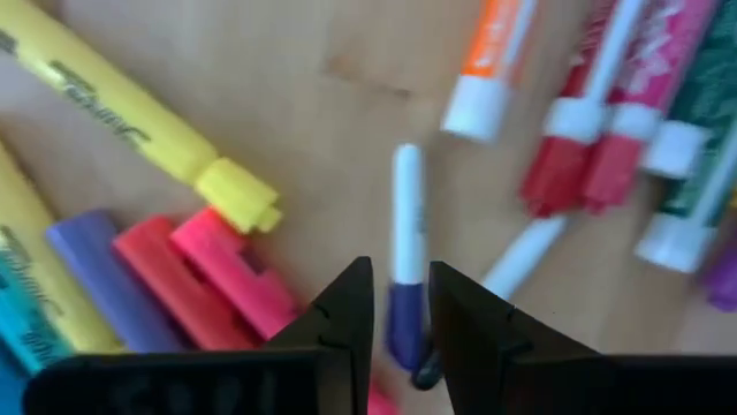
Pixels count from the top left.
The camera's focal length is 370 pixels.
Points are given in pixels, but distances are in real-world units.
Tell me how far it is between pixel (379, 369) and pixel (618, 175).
about 11.8 centimeters
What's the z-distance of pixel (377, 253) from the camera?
about 14.7 centimeters
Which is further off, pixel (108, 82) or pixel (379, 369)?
pixel (379, 369)
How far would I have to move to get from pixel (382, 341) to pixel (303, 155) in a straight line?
about 8.3 centimeters
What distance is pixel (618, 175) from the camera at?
about 12.7 centimeters
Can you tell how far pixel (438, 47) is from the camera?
about 13.2 centimeters
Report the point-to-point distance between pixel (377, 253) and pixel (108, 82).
about 10.7 centimeters
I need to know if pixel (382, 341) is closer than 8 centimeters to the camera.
no
